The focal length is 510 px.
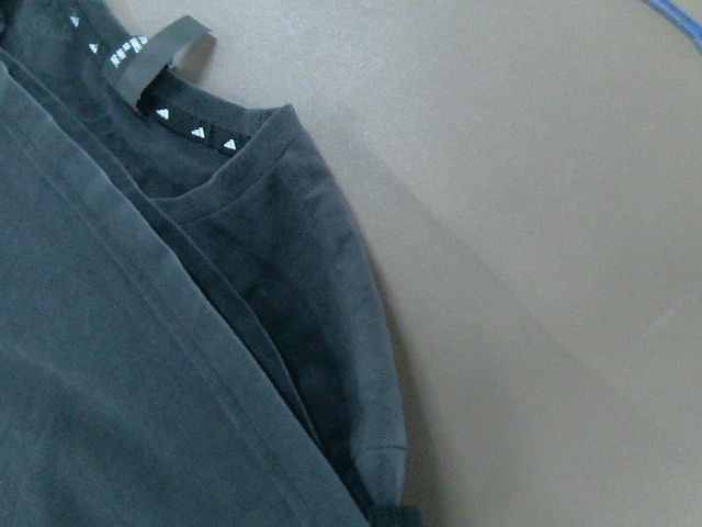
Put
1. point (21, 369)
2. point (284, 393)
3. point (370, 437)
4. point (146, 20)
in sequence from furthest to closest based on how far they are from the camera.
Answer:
point (146, 20) → point (21, 369) → point (284, 393) → point (370, 437)

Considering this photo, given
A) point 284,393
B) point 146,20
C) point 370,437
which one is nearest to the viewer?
point 370,437

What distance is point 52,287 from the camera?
236mm

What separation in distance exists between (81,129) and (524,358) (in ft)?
0.773

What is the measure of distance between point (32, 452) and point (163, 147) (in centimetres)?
14.9

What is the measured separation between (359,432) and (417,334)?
48 millimetres

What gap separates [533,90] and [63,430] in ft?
0.826

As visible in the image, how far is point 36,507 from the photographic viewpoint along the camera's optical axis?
21.7cm

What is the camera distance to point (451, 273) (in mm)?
217

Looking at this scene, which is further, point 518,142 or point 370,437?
point 518,142

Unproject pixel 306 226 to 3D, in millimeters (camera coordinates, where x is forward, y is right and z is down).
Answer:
(225, -20, -16)

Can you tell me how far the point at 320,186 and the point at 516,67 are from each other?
0.100m

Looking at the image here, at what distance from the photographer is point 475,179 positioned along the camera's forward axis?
0.219 meters

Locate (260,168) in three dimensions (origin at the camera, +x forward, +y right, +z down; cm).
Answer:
(23.1, -4.2, -4.2)

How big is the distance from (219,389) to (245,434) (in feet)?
0.067

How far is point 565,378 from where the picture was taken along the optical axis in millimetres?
204

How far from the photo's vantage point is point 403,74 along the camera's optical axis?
23.0cm

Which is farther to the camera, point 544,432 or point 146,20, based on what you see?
point 146,20

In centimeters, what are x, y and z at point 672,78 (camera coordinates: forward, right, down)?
(20.9, 13.2, -7.6)

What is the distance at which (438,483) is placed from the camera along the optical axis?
20.8 centimetres

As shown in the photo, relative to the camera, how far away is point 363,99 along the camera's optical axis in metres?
0.233

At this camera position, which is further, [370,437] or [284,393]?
[284,393]

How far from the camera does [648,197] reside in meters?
0.205
